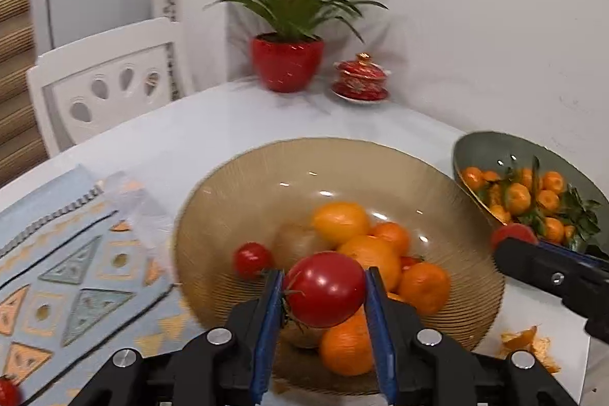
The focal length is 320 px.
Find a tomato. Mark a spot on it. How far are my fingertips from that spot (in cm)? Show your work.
Where the fingertips would meet: at (321, 282), depth ≈ 13.1 cm
Tomato: at (325, 289), depth ≈ 10.6 cm
Ahead = object depth - fingertip depth = 10.6 - 13.1 = -2.5 cm
Right of the fingertips ≈ 0.2 cm
Down from the fingertips ≈ -0.4 cm
Total distance = √(ahead² + right² + down²) = √((-2.5)² + 0.2² + (-0.4)²) = 2.5 cm
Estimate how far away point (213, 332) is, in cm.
7.8
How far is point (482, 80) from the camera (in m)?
0.517
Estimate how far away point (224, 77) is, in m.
0.673
